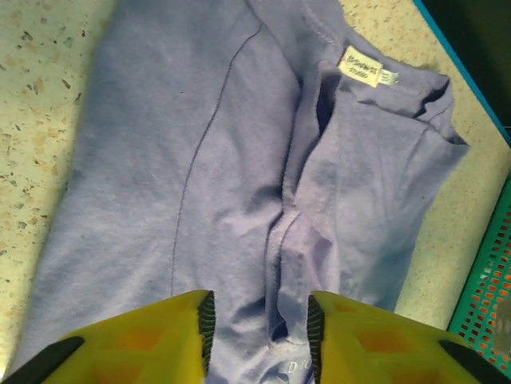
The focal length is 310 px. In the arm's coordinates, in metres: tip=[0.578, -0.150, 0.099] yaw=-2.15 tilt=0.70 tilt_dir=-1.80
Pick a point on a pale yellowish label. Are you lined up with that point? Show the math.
Pale yellowish label: pixel (355, 66)
Spot straight below the gripper: (160, 228)
Error right in the image ≈ 0.142 m
Error up in the image ≈ 0.088 m
Image right, in the arm's axes = (cos(yaw), sin(yaw)) = (cos(-2.15), sin(-2.15)) = (-0.547, -0.837)
Image up, in the arm's axes = (-sin(yaw), cos(yaw)) = (0.837, -0.547)
Move = error right × image right + error up × image up = 0.142 × (-0.547, -0.837) + 0.088 × (0.837, -0.547) = (-0.004, -0.167) m
New position = tip + move = (0.578, -0.150) + (-0.004, -0.167) = (0.574, -0.317) m
Length of the move = √((-0.004)² + (-0.167)²) = 0.167 m
Lined up (within 0.02 m)? 0.167 ≥ 0.02, so no
